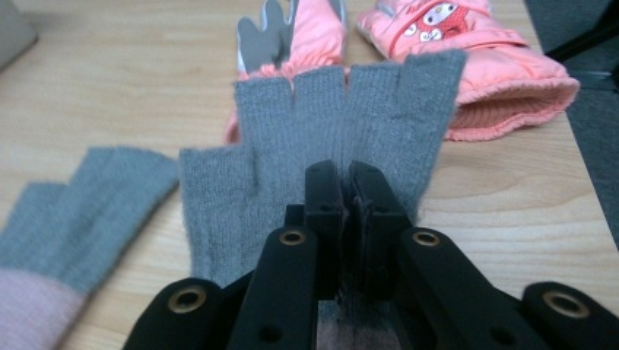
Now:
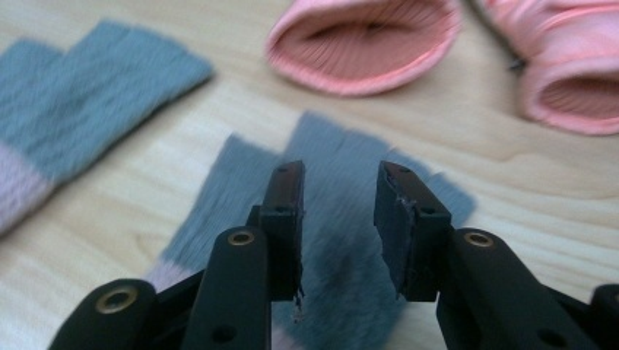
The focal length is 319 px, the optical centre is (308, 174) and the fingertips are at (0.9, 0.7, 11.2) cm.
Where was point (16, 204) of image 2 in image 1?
[62, 321]
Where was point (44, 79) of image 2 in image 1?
[57, 212]
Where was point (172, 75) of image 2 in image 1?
[157, 179]
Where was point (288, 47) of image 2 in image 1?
[241, 134]
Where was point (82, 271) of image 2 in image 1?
out of view
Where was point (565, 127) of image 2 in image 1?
[468, 139]
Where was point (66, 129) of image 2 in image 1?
[85, 248]
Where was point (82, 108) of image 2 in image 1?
[93, 228]
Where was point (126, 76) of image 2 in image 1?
[121, 191]
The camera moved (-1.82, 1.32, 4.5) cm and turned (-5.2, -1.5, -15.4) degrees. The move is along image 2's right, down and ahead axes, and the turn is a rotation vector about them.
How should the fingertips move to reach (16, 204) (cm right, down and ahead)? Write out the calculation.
Match in image 1: (62, 321)
Lens distortion: small
Corrected for the turn = (62, 321) rotated by (5.2, 1.5, 15.4) degrees = (57, 220)
Shift in x = 57 - 16 = 41 px
Pixels from centre = 57 - 308 = -251 px
Depth = (focal length × move right - pixels from centre × move ahead) / shift = (319 × (-1.82) - (-251) × 4.5) / 41 = (-580.58 - (-1129.5)) / 41 = 548.92 / 41 = 13.4 cm
Right of the camera = (x - centre x) × depth / focal length = (16 - 308) × 13.4 / 319 = -12.3 cm
Down from the camera = (y - centre y) × depth / focal length = (204 - 174) × 13.4 / 319 = 1.3 cm
Offset = (right, down, depth) - fingertips = (-12.3, 1.3, 13.4) - (0.9, 0.7, 11.2) = (-13.2, 0.6, 2.2) cm
Is that point where the fingertips would close? no
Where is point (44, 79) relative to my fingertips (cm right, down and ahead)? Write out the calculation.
Match in image 1: (57, 212)
Lens distortion: small
Corrected for the turn = (57, 212) rotated by (5.2, 1.5, 15.4) degrees = (72, 117)
Shift in y = 117 - 79 = 38 px
Pixels from centre = 117 - 174 = -57 px
Depth = (focal length × move down - pixels from centre × move ahead) / shift = (319 × 1.32 - (-57) × 4.5) / 38 = (421.08 - (-256.5)) / 38 = 677.58 / 38 = 17.8 cm
Right of the camera ≈ -14.9 cm
Down from the camera ≈ -5.4 cm
Offset = (right, down, depth) - fingertips = (-14.9, -5.4, 17.8) - (0.9, 0.7, 11.2) = (-15.8, -6.1, 6.6) cm
Is that point where the fingertips would close? no
